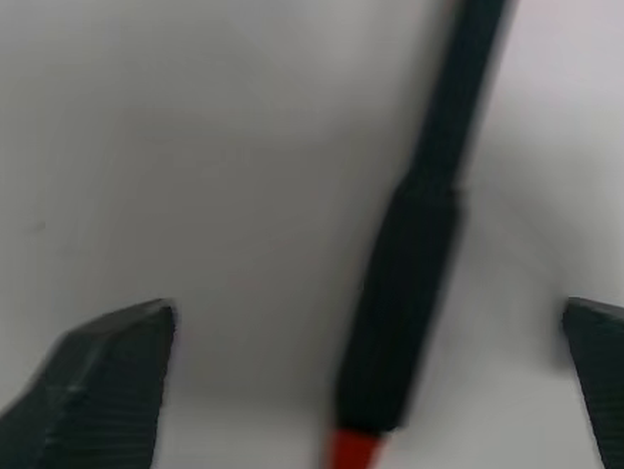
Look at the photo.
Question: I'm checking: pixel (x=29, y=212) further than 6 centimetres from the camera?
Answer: yes

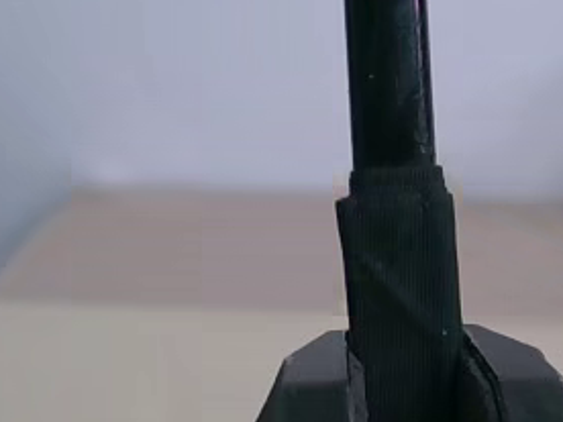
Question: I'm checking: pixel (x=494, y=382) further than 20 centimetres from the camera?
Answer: no

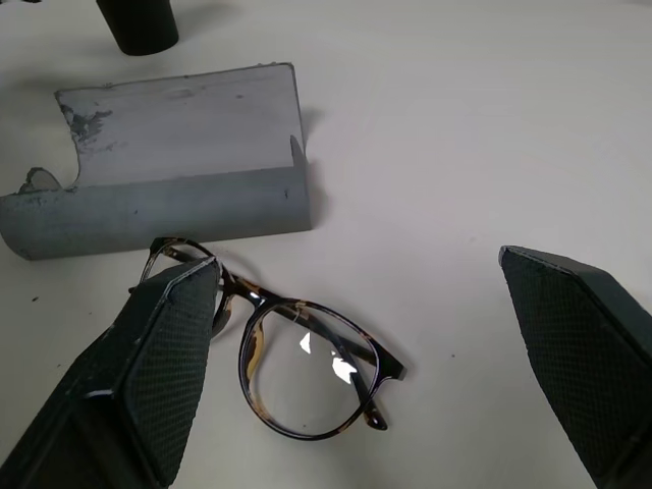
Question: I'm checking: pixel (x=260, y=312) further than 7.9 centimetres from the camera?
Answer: yes

